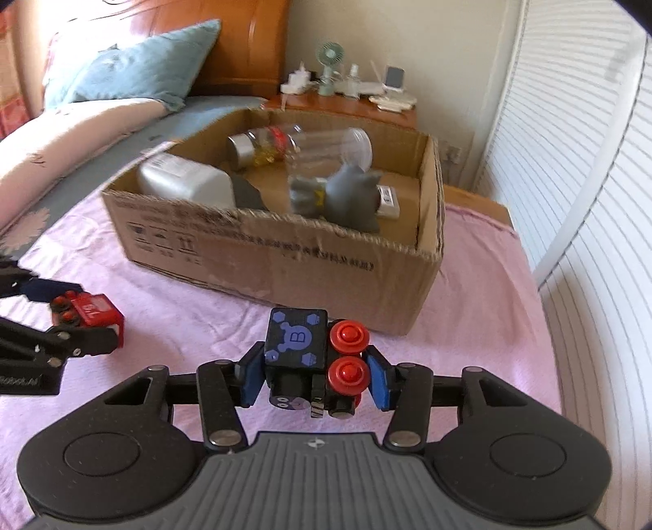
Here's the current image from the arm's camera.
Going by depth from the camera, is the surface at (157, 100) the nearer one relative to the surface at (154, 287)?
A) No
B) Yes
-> A
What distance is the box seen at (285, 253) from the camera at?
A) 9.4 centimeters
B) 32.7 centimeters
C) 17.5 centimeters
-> C
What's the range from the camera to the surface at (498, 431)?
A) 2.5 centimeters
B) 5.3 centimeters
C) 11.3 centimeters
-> B
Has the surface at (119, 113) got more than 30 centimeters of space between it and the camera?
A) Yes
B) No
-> A
